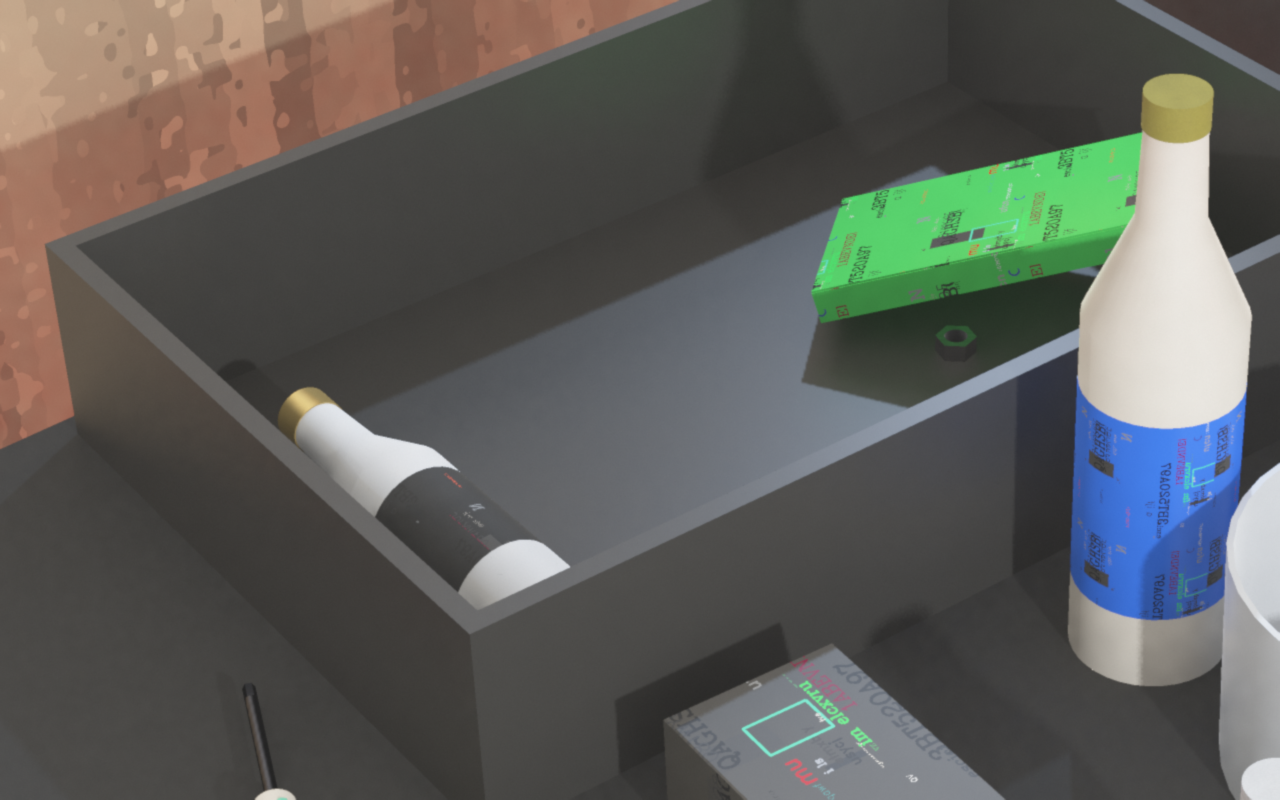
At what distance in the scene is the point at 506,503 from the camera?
5.660ft

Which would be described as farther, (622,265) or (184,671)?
(622,265)

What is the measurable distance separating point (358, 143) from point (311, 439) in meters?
0.181

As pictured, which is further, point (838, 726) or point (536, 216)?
point (536, 216)

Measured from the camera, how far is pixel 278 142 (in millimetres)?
2060

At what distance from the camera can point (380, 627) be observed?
1539 mm

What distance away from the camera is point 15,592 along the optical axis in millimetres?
1688

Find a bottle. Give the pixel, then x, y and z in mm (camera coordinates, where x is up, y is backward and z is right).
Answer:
(1159, 416), at (-7, -1501, 231)

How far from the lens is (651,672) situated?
5.045ft

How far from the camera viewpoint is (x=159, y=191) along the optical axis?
2019mm

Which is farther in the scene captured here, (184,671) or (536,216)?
(536,216)

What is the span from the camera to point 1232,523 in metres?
1.503

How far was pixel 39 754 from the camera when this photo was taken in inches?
62.46

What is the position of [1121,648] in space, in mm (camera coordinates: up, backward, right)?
(-116, -1583, 226)

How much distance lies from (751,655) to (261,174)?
399mm

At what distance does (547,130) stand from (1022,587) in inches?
16.01

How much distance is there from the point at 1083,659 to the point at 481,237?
463mm

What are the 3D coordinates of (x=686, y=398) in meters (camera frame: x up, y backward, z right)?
(0.001, -1.794, 0.025)
